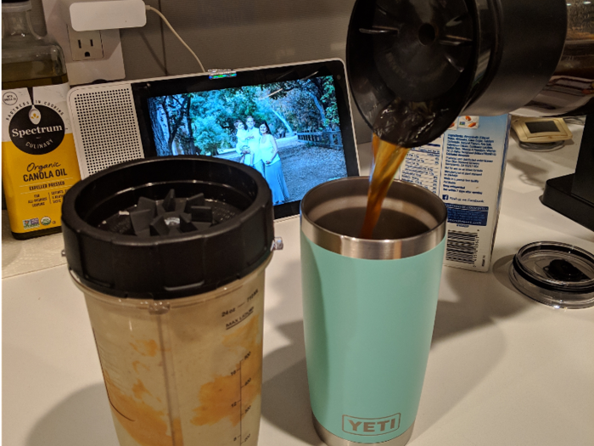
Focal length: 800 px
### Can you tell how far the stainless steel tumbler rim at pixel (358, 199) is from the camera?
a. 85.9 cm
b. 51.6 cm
b

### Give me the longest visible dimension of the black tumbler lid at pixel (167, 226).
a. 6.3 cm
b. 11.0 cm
b

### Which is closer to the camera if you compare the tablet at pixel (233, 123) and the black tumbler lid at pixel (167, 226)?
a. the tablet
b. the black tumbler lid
b

